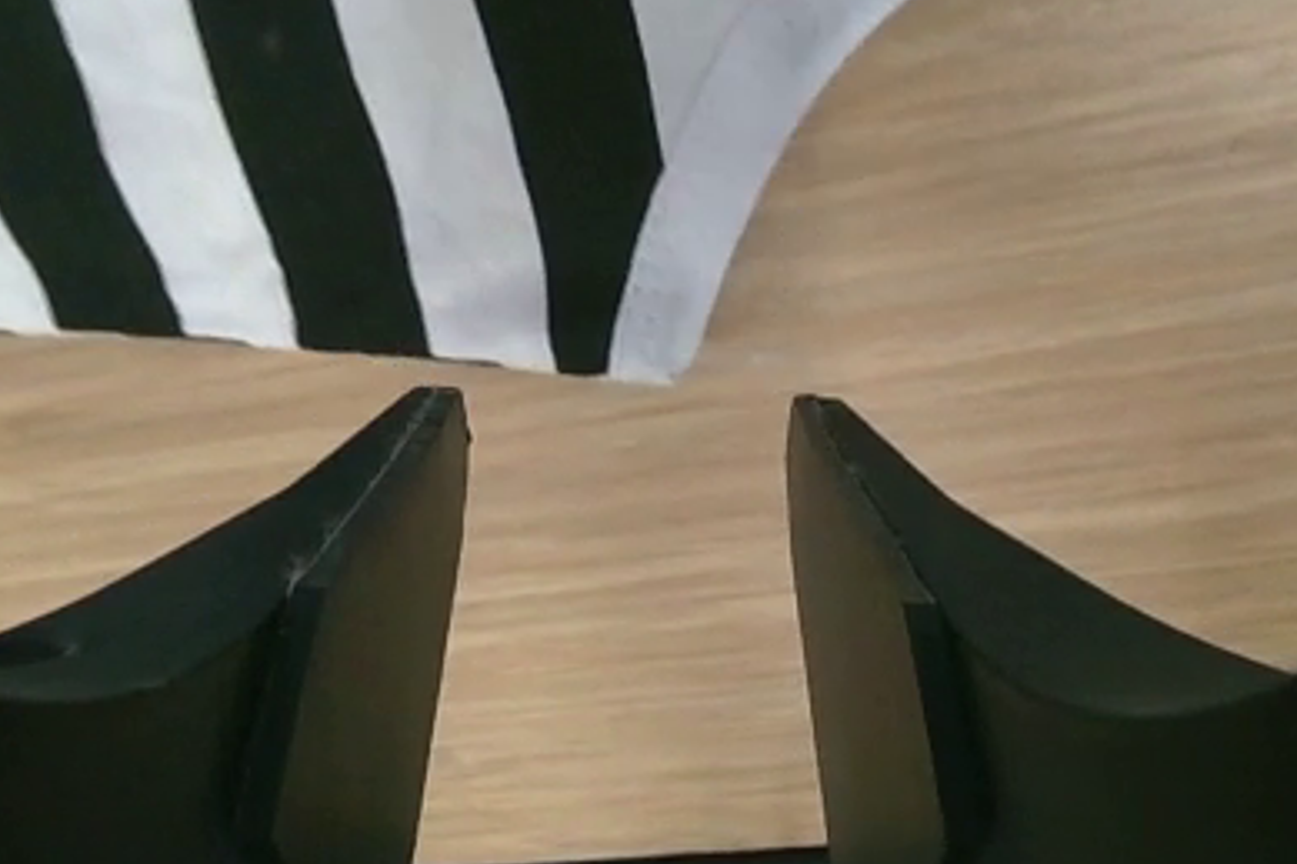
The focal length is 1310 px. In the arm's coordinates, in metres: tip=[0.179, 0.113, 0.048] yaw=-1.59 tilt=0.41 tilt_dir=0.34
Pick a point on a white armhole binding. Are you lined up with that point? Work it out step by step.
White armhole binding: at (738, 111)
Going straight down, the gripper lands at: (662, 265)
Gap right in the picture ≈ 0.010 m
Gap up in the picture ≈ 0.023 m
Picture right, in the arm's axes = (cos(yaw), sin(yaw)) = (cos(-1.59), sin(-1.59)) = (-0.019, -1.000)
Picture up, in the arm's axes = (-sin(yaw), cos(yaw)) = (1.000, -0.019)
Move = gap right × picture right + gap up × picture up = 0.010 × (-0.019, -1.000) + 0.023 × (1.000, -0.019) = (0.023, -0.010) m
Target = tip + move = (0.179, 0.113) + (0.023, -0.010) = (0.202, 0.103) m
Length of the move = √(0.023² + (-0.010)²) = 0.025 m
Lined up (within 0.02 m)? 0.025 ≥ 0.02, so no
